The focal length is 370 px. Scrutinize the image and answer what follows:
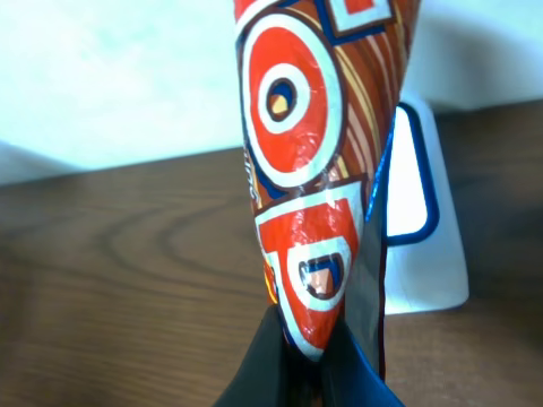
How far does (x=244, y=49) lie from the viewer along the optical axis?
0.076m

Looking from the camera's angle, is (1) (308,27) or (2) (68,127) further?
(2) (68,127)

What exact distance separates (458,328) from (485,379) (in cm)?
3.0

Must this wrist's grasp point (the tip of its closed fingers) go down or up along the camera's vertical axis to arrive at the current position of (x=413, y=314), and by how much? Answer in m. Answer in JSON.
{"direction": "down", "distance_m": 0.039}

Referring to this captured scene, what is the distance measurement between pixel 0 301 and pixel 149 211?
0.214 metres

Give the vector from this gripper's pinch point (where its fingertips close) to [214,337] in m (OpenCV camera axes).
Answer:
(-0.050, 0.071, 0.197)

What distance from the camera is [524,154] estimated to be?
251mm

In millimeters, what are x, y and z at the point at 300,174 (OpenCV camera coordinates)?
(5, -5, 68)

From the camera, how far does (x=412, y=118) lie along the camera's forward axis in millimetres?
203

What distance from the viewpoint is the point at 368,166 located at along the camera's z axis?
6.8 centimetres

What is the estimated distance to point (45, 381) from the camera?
349 millimetres

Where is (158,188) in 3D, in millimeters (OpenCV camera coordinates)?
(-123, -17, 412)

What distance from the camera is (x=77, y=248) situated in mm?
425

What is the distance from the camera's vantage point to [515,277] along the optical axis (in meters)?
0.218

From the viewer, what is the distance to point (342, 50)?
0.065 meters

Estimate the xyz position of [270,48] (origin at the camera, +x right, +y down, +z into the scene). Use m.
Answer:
(0.000, -0.030, 0.070)

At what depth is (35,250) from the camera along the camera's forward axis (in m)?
0.460

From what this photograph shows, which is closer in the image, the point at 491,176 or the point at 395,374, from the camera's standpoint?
the point at 395,374

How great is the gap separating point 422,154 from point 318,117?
14.8cm

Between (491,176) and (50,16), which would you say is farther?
(50,16)

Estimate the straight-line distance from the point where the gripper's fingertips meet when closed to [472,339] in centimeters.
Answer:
17.2

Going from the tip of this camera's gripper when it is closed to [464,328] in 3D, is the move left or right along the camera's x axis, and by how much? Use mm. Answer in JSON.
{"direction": "right", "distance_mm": 112}

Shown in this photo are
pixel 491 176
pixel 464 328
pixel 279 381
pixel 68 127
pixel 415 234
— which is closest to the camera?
pixel 279 381

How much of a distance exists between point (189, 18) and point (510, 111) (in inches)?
9.89

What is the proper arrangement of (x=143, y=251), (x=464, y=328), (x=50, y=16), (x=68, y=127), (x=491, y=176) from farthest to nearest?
(x=68, y=127), (x=143, y=251), (x=50, y=16), (x=491, y=176), (x=464, y=328)

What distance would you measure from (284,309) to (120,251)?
1.169 ft

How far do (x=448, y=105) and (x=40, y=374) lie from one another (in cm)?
43.8
